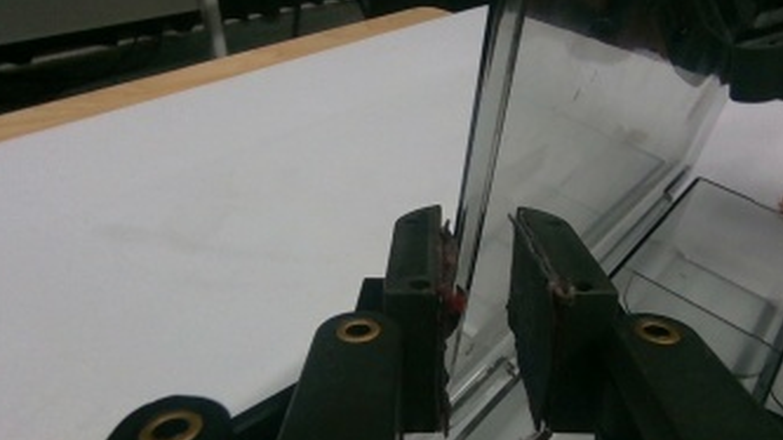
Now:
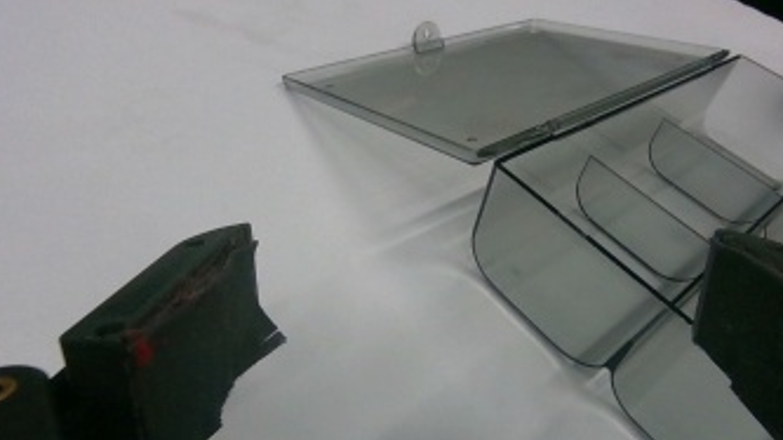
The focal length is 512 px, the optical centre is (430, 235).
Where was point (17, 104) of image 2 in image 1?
out of view
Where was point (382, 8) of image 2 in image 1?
[319, 167]
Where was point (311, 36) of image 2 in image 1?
[246, 224]
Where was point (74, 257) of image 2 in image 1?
out of view
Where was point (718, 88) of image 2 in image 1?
[682, 213]
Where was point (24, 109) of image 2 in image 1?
out of view
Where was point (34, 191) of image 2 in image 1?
out of view
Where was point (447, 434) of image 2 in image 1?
out of view
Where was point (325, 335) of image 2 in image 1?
out of view
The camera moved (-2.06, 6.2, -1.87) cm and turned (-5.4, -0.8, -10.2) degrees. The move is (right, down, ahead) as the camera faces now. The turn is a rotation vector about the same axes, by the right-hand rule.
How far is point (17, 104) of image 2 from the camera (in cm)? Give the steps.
Same point in image 1: out of view, so can't triangulate
Depth by eye ≈ 19.7 cm
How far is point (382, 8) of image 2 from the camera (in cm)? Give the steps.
Same point in image 1: (319, 167)
Lens distortion: small
Without the rotation = (319, 167) rotated by (5.4, 0.8, 10.2) degrees = (343, 99)
Disparity in y = 99 − 8 = 91 px
Pixels from centre = 99 − 235 = -136 px
Depth = (focal length × move down − pixels from centre × move ahead) / disparity = (512 × 6.2 − (-136) × (-1.87)) / 91 = (3174.4 − 254.32) / 91 = 2920.08 / 91 = 32.1 cm
